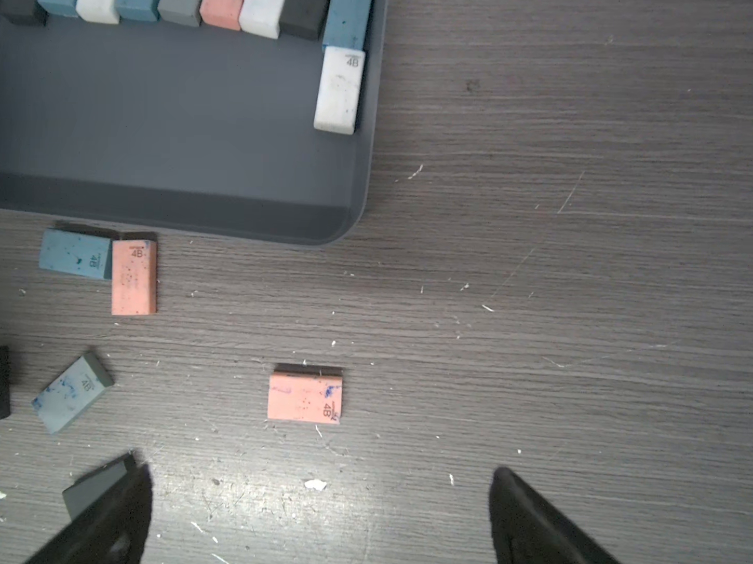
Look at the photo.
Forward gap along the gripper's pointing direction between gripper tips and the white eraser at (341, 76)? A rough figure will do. approx. 18 centimeters
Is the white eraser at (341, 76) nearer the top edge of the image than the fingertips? yes
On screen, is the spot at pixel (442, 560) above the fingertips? no
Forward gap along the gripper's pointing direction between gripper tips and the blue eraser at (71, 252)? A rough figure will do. approx. 14 centimeters
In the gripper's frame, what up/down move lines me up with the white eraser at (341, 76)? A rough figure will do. 10 centimeters up
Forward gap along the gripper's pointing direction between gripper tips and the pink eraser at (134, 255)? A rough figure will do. approx. 14 centimeters
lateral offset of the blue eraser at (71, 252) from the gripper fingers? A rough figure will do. 17 centimeters left
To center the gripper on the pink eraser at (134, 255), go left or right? left
